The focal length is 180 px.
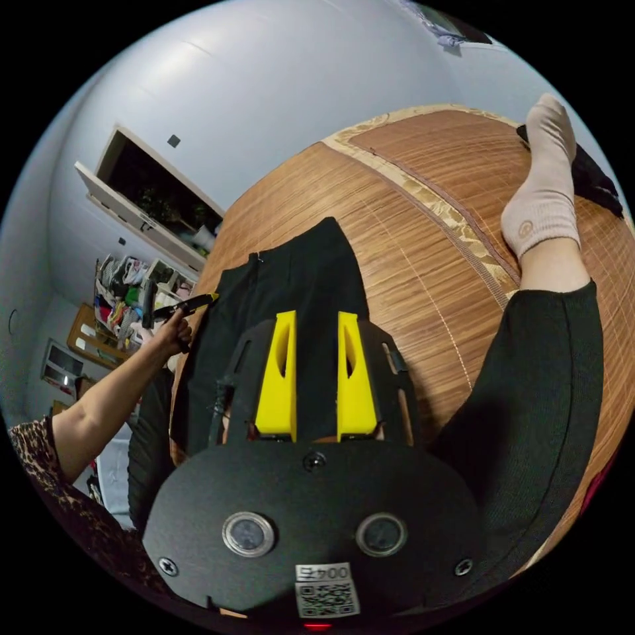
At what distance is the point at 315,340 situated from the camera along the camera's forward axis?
361 mm

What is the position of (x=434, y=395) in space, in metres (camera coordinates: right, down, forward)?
(0.167, 0.106, 0.222)

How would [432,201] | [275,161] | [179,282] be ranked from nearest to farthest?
[432,201] < [275,161] < [179,282]

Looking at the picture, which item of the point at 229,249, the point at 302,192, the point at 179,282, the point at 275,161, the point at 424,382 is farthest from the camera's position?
the point at 179,282

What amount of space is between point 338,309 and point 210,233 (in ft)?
14.906

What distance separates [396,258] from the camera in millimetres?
340

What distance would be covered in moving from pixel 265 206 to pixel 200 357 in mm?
882

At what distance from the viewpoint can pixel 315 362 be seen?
0.343 m

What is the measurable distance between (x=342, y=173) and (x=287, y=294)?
2.015 ft

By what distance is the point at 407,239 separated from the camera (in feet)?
1.129

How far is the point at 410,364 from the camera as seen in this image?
0.844 feet

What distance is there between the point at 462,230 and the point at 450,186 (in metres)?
0.181

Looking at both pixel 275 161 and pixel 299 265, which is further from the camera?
pixel 275 161

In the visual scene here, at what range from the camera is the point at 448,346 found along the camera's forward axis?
23.4 centimetres

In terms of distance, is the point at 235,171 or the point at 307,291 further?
the point at 235,171

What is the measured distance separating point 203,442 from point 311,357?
1.448 ft

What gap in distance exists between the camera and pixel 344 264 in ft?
1.310

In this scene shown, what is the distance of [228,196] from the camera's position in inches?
80.14

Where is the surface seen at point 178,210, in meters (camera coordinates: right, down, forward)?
(-3.110, -2.462, 2.930)

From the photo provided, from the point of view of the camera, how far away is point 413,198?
378 millimetres

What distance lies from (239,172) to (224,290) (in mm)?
2177

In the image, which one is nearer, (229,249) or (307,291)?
(307,291)

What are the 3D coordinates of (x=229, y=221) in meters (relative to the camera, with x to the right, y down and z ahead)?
(-0.706, -0.801, 1.245)
